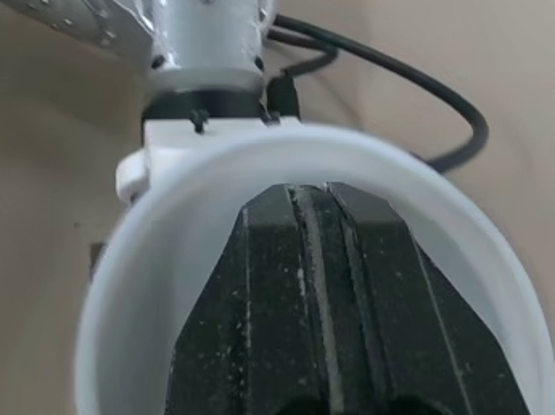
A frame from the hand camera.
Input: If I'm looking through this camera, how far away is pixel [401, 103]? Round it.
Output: 30 cm.
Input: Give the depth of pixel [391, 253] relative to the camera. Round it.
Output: 7 cm.
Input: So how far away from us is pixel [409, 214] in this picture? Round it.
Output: 9 cm.
